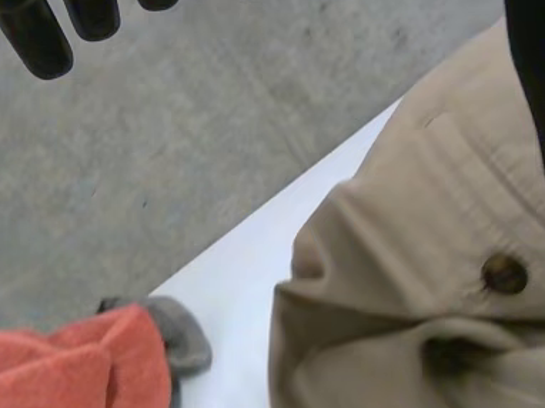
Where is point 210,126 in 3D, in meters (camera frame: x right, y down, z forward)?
(-0.080, -0.101, 0.725)

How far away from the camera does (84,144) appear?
0.679 m

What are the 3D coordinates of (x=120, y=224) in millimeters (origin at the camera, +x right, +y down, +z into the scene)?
(-194, 26, 714)

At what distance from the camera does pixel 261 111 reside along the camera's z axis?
0.743 metres

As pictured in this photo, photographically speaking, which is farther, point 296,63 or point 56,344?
point 296,63

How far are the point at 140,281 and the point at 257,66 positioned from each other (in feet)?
1.057

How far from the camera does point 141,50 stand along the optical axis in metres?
0.678

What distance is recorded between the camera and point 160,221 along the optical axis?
2.398 ft

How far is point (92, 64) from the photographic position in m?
0.663

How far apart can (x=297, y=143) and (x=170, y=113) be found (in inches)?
6.99

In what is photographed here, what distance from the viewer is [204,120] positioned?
28.40 inches

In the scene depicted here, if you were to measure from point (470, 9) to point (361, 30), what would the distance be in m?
0.177

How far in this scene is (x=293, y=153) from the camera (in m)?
0.770

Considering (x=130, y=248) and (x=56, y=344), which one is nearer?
(x=56, y=344)

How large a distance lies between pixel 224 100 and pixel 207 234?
18.0 centimetres

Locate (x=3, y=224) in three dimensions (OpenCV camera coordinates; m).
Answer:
(-0.325, 0.025, 0.668)

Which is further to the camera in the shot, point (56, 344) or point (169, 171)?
point (169, 171)

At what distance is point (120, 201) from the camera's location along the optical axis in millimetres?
708

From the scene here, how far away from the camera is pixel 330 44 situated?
0.755 meters

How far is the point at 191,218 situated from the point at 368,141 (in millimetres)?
254

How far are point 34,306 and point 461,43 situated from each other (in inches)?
27.20
